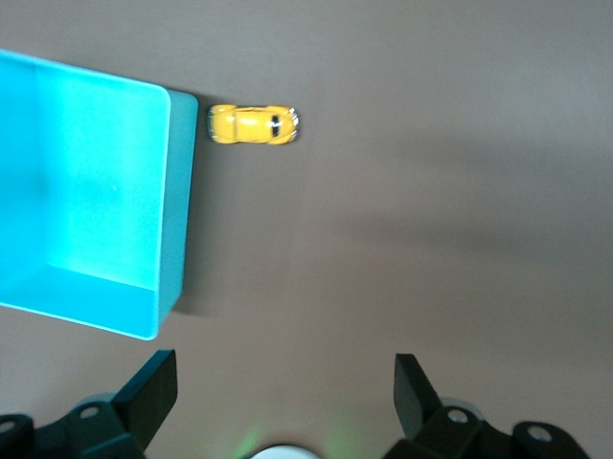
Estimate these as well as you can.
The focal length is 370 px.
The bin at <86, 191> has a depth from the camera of 0.537 meters.
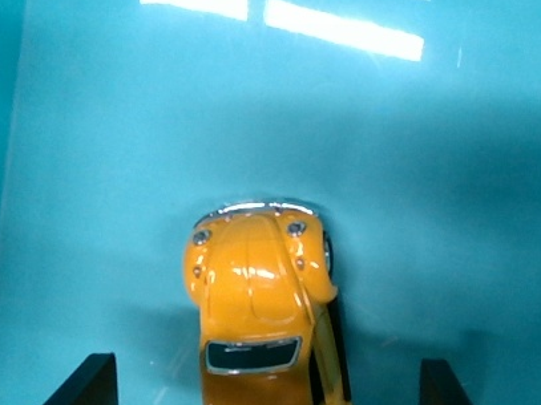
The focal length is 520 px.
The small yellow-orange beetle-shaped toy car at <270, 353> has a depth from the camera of 0.155 meters.
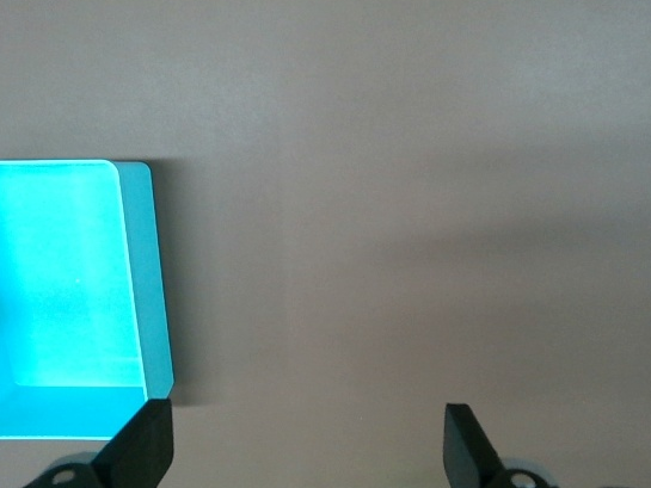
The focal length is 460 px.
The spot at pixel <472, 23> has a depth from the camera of 0.511 meters.
